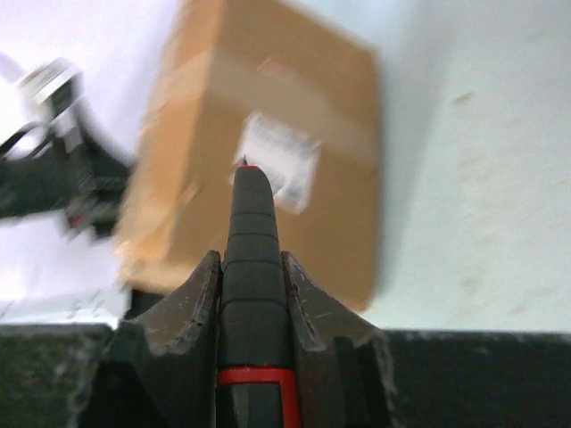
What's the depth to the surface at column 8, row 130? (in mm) 614 mm from the camera.
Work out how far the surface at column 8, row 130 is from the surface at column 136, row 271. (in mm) Around 528 mm, point to point.
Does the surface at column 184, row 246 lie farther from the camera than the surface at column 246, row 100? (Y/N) N
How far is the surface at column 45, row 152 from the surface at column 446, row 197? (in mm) About 346 mm.
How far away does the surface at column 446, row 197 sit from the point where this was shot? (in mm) Around 351 mm.
